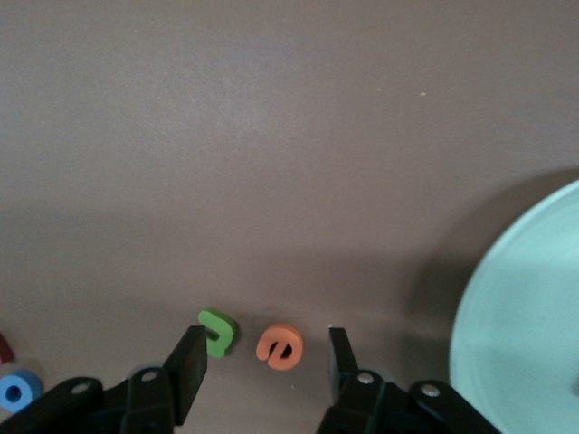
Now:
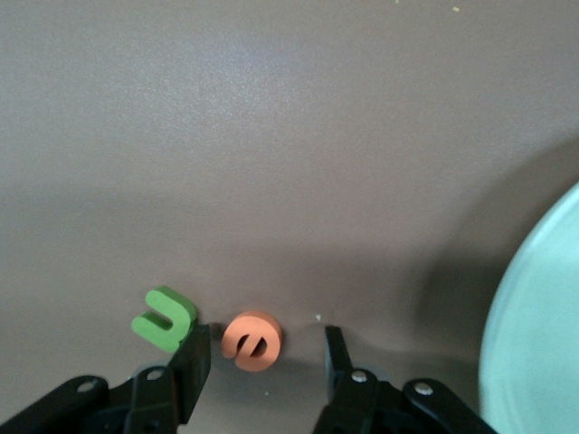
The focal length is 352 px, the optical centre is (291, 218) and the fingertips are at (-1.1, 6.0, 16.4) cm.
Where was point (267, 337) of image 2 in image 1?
[292, 343]
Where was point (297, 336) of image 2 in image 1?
[314, 341]
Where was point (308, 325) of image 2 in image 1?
[322, 330]
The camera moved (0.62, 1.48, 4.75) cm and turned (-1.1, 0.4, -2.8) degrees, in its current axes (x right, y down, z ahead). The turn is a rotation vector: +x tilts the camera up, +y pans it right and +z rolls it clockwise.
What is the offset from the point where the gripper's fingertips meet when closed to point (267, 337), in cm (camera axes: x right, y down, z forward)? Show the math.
Same point in image 1: (292, 343)
Lens distortion: small
With the camera's turn undone = (292, 343) rotated by (1.1, -0.4, 2.8) degrees = (284, 335)
Parallax in x = 284 - 267 = 17 px
Pixels from centre = 284 - 291 = -7 px
Depth = (focal length * move right - pixels from centre * move ahead) / parallax = (352 * 0.62 - (-7) * 4.75) / 17 = (218.24 - (-33.25)) / 17 = 251.49 / 17 = 14.8 cm
Right of the camera = (x - centre x) * depth / focal length = (267 - 291) * 14.8 / 352 = -1.0 cm
Down from the camera = (y - centre y) * depth / focal length = (337 - 218) * 14.8 / 352 = 5.0 cm
From the fingertips = (right, down, depth) - fingertips = (-1.0, 5.0, 14.8) - (-1.1, 6.0, 16.4) = (0.1, -1.0, -1.6) cm
Is that point where the fingertips would close? maybe
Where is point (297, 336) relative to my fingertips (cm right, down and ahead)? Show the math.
Same point in image 1: (314, 341)
Lens distortion: small
With the camera's turn undone = (314, 341) rotated by (1.1, -0.4, 2.8) degrees = (306, 334)
Parallax in x = 306 - 297 = 9 px, too small to triangulate
Estimated depth ≈ 15.8 cm
Right of the camera = (x - centre x) * depth / focal length = (297 - 291) * 15.8 / 352 = 0.3 cm
Down from the camera = (y - centre y) * depth / focal length = (336 - 218) * 15.8 / 352 = 5.3 cm
From the fingertips = (right, down, depth) - fingertips = (0.3, 5.3, 15.8) - (-1.1, 6.0, 16.4) = (1.4, -0.7, -0.6) cm
Is that point where the fingertips would close? yes
